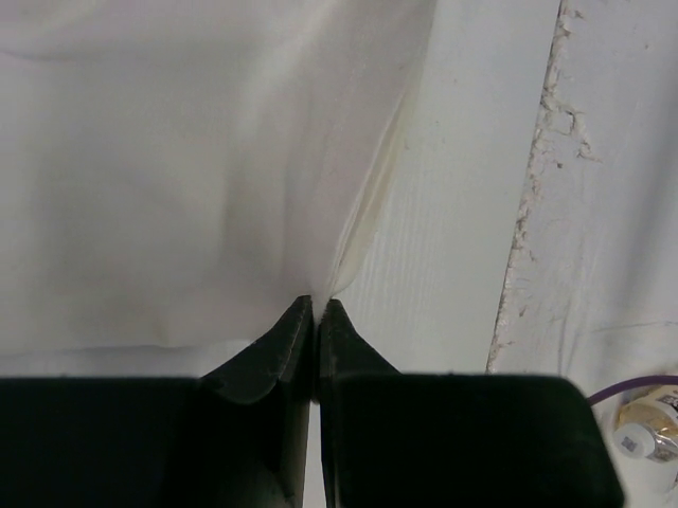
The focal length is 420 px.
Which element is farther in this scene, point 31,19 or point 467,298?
point 467,298

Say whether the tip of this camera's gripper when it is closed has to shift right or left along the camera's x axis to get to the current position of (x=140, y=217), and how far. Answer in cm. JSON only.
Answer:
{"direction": "left", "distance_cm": 6.8}

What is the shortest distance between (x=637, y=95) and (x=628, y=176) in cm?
6.4

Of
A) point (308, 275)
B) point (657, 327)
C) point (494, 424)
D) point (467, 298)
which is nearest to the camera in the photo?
point (494, 424)

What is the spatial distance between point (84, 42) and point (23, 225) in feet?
0.211

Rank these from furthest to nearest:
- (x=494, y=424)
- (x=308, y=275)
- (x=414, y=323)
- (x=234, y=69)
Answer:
(x=414, y=323) → (x=308, y=275) → (x=234, y=69) → (x=494, y=424)

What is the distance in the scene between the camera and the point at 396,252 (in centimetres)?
22.9

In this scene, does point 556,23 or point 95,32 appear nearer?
point 95,32

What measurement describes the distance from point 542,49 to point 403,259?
163mm

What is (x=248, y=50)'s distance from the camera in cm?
16.4

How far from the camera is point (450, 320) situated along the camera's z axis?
0.266 m

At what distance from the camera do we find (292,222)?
192mm

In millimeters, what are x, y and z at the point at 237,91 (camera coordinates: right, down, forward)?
(-39, -68, 166)

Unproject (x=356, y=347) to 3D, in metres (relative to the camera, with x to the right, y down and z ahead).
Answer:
(0.005, 0.020, 0.097)

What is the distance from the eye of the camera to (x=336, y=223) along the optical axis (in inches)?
8.04

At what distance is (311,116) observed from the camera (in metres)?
0.189

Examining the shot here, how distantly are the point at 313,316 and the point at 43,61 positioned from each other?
0.391 ft

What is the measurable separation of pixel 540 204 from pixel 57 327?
0.953 feet

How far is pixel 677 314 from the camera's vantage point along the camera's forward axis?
47.7cm

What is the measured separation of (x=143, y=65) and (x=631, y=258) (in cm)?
42.6

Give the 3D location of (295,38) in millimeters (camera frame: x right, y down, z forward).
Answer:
(-17, -95, 175)

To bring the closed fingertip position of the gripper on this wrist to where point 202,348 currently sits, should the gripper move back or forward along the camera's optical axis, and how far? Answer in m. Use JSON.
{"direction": "forward", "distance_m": 0.031}

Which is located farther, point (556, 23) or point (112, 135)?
point (556, 23)

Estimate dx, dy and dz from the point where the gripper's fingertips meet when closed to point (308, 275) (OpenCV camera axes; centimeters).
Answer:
(-0.7, -1.0, 5.1)

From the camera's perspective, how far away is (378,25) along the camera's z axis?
197 millimetres

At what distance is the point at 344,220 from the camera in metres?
0.206

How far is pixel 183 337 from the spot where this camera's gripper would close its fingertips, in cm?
6.5
